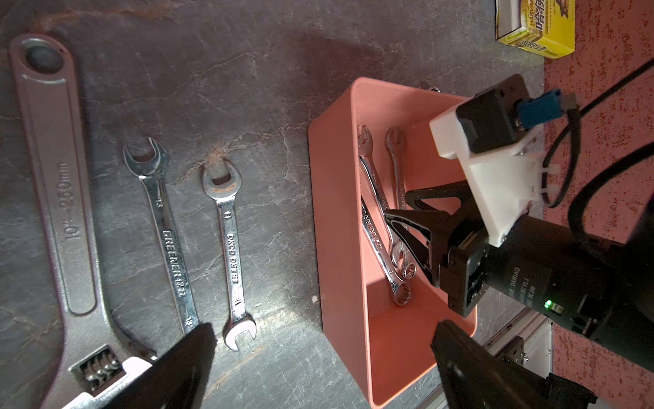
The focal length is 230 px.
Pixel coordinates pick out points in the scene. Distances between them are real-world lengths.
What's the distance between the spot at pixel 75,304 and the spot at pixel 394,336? Approx. 271 millimetres
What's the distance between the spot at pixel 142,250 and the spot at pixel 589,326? Approx. 294 millimetres
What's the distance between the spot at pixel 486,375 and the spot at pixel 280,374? Approx. 214 millimetres
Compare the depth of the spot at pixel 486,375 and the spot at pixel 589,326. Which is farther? The spot at pixel 589,326
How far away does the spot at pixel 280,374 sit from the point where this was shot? Approx. 225 millimetres
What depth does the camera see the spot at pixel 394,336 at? Approx. 254 millimetres
